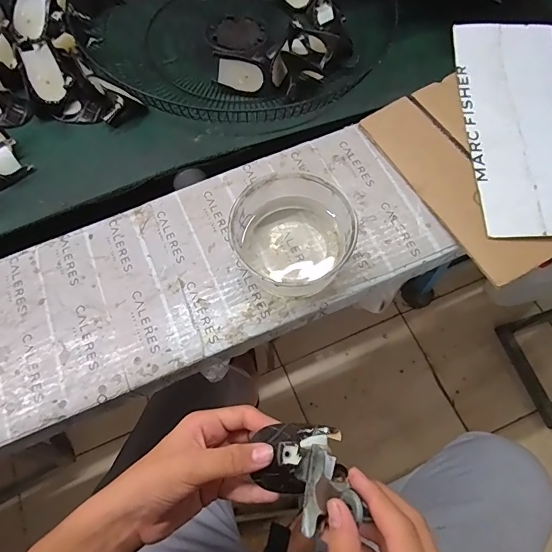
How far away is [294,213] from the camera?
437mm

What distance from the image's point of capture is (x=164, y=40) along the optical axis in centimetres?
59.9

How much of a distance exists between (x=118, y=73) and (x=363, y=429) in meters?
1.011

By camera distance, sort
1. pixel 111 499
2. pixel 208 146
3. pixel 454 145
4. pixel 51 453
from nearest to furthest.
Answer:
pixel 111 499 → pixel 454 145 → pixel 208 146 → pixel 51 453

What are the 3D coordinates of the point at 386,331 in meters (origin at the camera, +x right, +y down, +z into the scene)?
(0.333, 0.166, 1.226)

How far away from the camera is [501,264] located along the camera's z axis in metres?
0.407

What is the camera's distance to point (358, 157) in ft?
1.560

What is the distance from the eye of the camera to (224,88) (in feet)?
1.830

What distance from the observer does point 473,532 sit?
0.439 meters

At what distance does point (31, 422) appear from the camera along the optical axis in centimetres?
37.9

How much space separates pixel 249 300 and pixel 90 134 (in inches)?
12.73

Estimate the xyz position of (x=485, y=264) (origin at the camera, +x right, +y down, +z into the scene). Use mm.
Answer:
(210, -11, 409)

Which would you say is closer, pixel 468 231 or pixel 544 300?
pixel 468 231

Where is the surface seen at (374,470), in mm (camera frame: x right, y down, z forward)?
(258, 511, 1072)

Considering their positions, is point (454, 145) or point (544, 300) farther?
point (544, 300)

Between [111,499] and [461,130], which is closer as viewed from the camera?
[111,499]

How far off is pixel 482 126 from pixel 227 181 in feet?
0.992

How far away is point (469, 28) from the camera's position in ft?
1.725

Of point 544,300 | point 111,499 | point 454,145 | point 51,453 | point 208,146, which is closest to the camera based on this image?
point 111,499

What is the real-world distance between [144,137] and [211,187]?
0.131m

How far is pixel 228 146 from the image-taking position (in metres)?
0.526

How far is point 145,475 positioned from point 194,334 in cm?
13.5

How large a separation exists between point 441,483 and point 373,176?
373 mm
